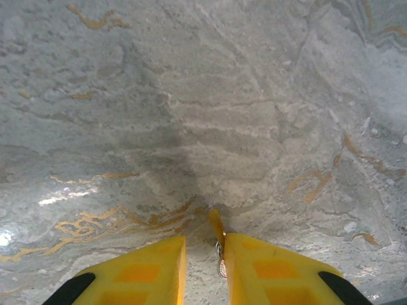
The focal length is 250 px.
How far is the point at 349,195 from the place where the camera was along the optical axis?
99 mm

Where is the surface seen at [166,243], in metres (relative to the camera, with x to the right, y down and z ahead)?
(-0.013, 0.030, 0.083)

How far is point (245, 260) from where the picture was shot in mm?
70

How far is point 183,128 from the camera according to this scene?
0.082 m

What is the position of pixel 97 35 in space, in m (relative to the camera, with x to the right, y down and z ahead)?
(-0.030, -0.033, 0.069)

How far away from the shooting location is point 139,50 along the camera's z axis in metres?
0.072

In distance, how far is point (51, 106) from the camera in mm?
74

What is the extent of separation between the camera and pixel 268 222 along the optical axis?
0.325 feet

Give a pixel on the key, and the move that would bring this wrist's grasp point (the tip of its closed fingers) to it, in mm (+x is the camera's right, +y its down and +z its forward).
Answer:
(221, 259), offset (6, 9, 9)

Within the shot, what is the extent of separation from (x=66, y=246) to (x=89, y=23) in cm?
7.7

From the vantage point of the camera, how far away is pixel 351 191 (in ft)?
0.325

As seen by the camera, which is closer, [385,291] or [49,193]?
[49,193]

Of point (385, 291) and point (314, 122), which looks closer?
point (314, 122)

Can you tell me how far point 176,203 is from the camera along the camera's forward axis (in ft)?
0.298

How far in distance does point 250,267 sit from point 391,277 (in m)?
0.100

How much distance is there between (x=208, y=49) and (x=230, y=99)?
0.017 metres

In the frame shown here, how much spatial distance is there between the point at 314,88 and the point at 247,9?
0.109 ft

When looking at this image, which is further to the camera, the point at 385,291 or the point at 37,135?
the point at 385,291
